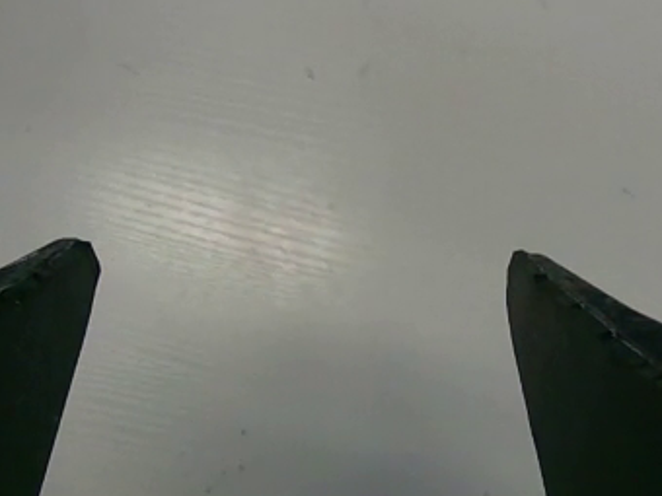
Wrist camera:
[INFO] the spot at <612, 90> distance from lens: 14.9 inches
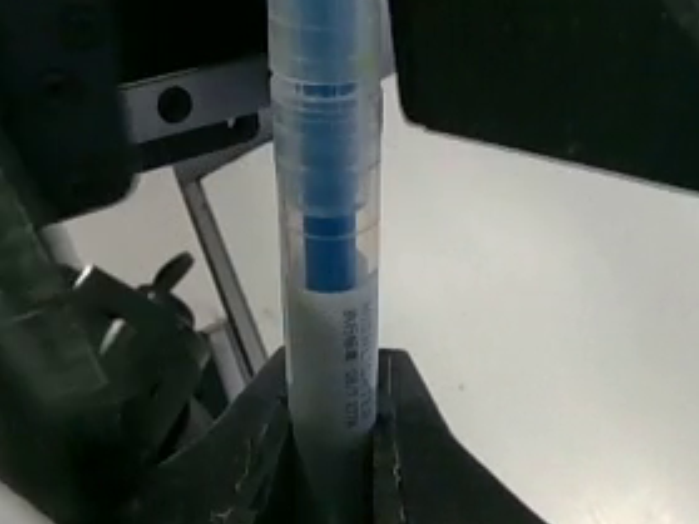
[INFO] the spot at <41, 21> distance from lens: 5.4 inches
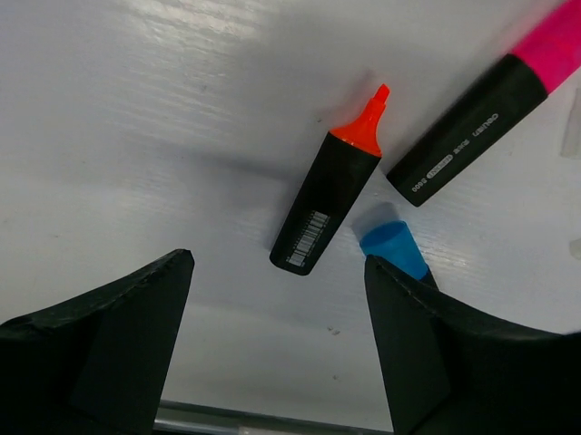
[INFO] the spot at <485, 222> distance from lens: 7.6 inches
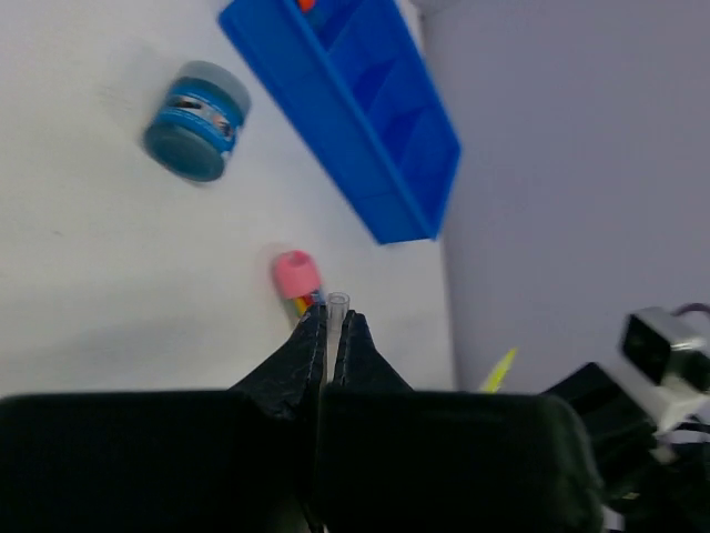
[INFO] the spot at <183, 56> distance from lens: 14.9 inches
